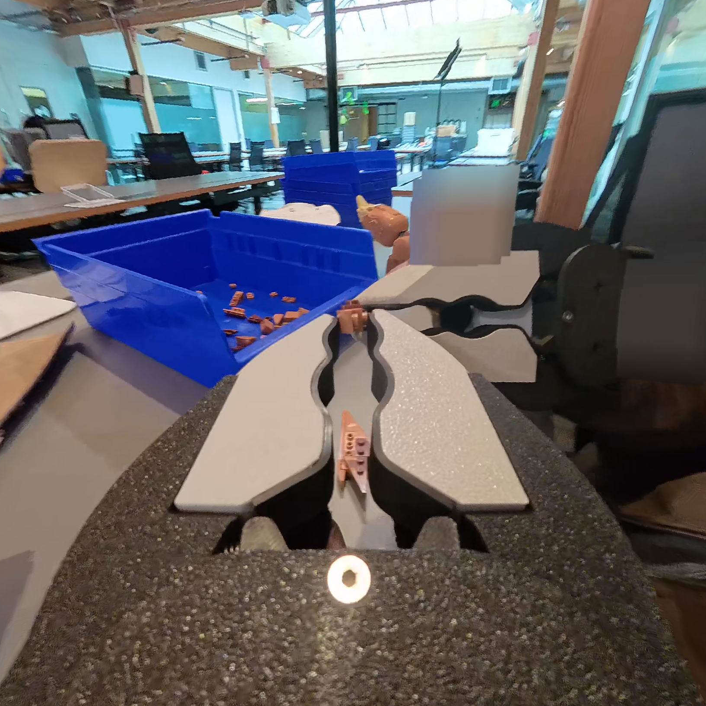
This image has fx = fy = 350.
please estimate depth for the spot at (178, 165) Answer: 294.6 cm.
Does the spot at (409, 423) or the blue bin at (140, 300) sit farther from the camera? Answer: The blue bin at (140, 300).
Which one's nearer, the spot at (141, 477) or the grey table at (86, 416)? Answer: The spot at (141, 477).
